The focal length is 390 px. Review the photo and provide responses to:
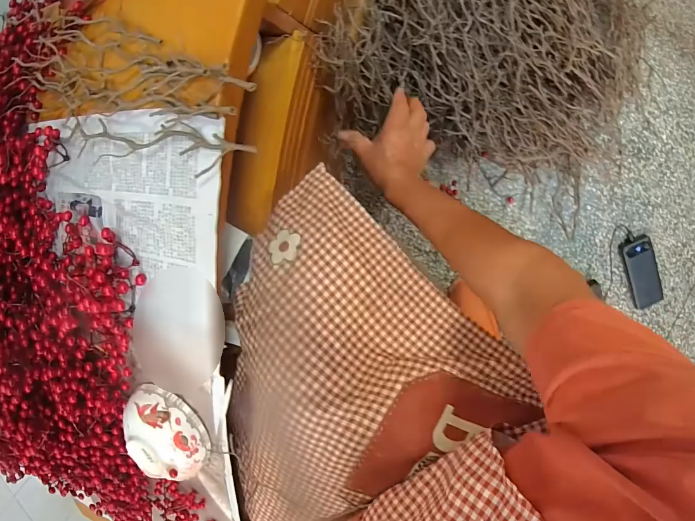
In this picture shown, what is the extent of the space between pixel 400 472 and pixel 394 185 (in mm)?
316

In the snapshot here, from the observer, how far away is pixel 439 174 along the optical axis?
2.336ft

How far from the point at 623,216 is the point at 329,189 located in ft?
1.940

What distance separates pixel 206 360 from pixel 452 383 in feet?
0.764

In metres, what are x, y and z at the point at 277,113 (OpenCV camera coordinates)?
(-0.093, -0.183, 0.460)

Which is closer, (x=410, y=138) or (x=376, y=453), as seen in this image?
(x=376, y=453)

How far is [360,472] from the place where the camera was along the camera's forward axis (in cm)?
34.6

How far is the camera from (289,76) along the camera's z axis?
1.447ft

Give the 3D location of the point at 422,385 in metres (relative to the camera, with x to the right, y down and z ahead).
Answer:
(0.068, 0.116, 0.344)

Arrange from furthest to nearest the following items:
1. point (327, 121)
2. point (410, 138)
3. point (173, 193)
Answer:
point (327, 121) → point (410, 138) → point (173, 193)

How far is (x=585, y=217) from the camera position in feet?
2.155

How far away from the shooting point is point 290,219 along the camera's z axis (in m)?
0.434

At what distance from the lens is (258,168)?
0.491m

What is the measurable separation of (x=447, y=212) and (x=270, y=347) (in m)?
0.225

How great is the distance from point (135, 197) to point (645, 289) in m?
0.849

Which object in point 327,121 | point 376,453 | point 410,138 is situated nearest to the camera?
point 376,453

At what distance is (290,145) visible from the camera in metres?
0.503

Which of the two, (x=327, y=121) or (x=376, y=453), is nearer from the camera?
(x=376, y=453)

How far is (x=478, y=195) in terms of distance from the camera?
70.3 cm

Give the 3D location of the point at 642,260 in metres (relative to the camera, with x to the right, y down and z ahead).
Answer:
(0.576, -0.017, 0.611)

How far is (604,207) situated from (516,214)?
0.618 ft

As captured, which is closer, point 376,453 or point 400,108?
point 376,453

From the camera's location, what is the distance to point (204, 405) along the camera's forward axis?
1.203 feet
